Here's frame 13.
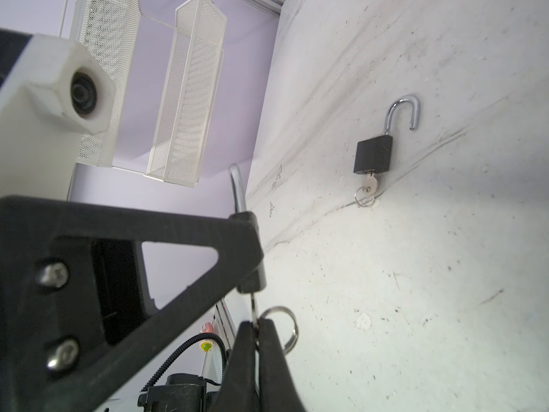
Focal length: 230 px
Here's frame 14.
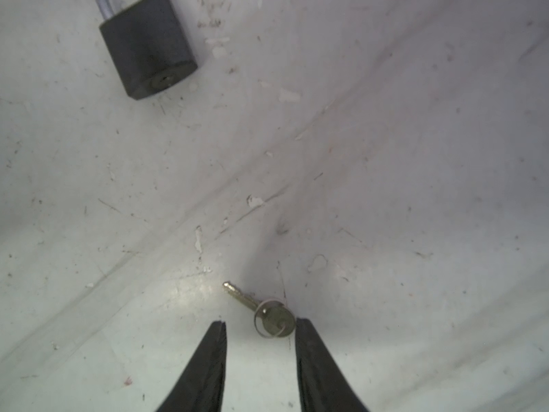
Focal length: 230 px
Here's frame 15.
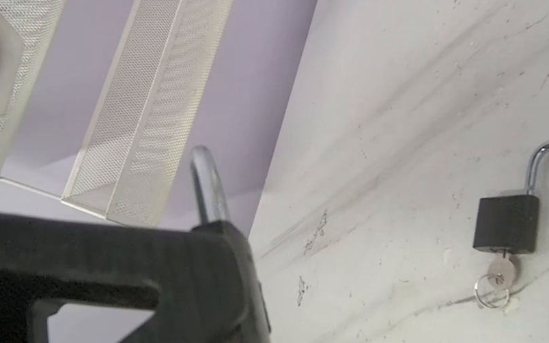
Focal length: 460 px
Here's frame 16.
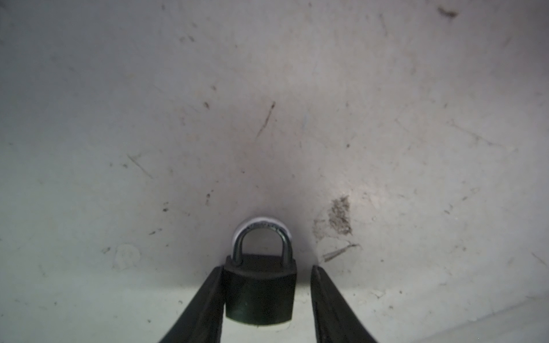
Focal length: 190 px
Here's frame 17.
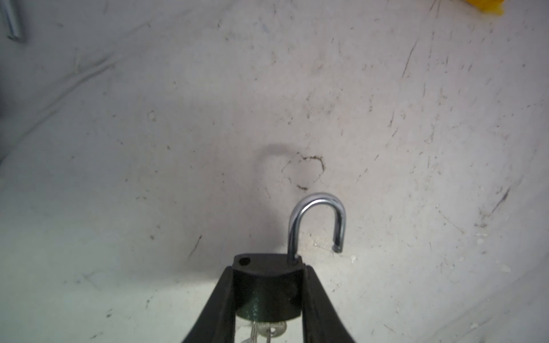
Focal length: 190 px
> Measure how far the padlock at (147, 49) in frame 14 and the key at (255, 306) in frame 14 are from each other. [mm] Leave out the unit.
116
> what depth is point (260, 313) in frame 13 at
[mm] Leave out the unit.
380
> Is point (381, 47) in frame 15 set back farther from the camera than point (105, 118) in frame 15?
No.
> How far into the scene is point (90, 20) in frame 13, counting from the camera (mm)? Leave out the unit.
357
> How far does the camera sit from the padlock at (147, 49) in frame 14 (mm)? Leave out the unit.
88
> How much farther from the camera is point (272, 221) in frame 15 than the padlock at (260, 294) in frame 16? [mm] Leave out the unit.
469
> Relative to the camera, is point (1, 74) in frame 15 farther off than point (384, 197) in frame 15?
No.
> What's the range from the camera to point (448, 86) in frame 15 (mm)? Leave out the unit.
349
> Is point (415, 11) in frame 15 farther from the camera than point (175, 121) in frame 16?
Yes.
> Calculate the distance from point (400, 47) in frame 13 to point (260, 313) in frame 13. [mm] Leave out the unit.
366
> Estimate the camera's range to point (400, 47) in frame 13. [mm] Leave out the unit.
217
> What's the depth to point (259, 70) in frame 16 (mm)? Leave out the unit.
68
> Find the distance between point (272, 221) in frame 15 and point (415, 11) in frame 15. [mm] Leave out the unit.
265
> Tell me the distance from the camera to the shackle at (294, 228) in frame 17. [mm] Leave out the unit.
87
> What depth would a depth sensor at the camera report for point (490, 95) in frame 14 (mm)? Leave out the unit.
100
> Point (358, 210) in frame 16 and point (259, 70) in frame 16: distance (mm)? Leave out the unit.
68
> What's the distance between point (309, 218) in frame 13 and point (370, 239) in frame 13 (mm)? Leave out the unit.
99
